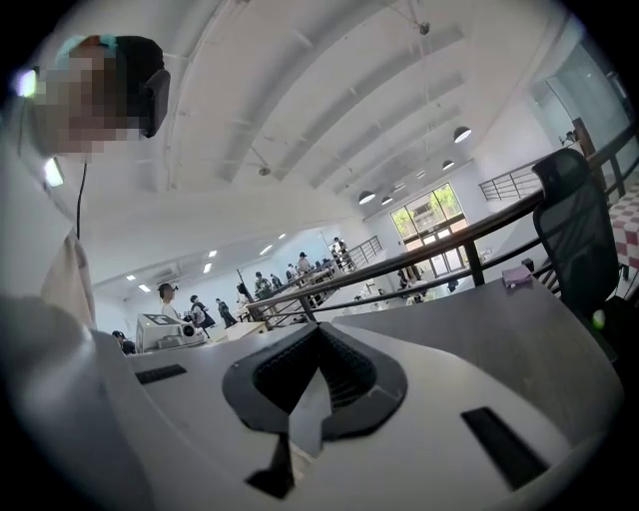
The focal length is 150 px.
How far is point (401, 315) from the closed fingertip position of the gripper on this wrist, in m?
0.81

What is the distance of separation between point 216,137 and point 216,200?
1263mm

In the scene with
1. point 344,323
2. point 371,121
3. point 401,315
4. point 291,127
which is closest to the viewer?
point 401,315

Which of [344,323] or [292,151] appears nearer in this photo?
[344,323]

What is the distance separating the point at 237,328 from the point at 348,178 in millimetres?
5679

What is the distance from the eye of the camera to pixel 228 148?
227.5 cm

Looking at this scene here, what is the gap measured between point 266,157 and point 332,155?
2.07m

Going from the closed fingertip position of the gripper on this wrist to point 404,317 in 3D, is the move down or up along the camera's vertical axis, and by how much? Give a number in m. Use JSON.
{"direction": "down", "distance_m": 0.292}

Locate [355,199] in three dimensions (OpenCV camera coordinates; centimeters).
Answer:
(173.1, -236.9, 653.4)

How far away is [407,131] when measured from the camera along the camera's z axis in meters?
3.51

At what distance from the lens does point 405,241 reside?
6.51m

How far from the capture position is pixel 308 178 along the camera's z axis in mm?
4729

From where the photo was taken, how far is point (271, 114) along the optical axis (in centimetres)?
185.5

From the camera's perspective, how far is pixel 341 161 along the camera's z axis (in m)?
4.26

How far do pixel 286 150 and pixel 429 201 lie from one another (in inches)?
248.29

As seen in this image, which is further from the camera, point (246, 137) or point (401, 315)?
point (246, 137)

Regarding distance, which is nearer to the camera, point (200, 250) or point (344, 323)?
point (344, 323)

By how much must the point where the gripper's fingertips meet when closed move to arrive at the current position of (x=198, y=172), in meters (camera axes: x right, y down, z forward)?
(-2.324, -1.592, 2.167)

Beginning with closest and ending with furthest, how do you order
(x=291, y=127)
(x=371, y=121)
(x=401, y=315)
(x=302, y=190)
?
(x=401, y=315), (x=291, y=127), (x=371, y=121), (x=302, y=190)

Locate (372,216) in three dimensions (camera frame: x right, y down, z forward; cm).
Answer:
(264.7, -168.7, 690.2)

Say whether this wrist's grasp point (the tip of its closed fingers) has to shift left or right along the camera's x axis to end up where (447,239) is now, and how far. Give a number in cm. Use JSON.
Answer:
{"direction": "right", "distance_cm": 69.8}

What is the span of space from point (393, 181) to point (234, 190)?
616.8 centimetres

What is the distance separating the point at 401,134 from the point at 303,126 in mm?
3195

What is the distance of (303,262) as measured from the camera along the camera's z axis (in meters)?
5.13

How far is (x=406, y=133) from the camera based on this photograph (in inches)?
141.50

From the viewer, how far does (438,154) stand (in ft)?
15.11

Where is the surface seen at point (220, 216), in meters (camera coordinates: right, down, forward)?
(-1.971, -0.706, 2.688)
